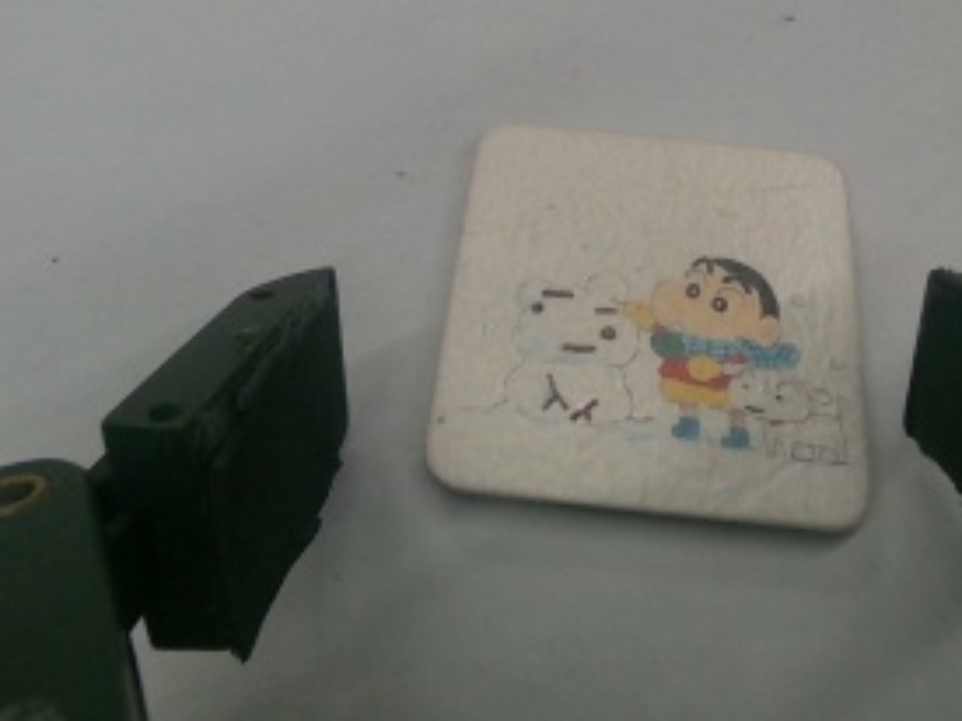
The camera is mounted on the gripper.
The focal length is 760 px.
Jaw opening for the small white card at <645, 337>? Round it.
6 centimeters.
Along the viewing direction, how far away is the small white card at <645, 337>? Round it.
11 centimeters.
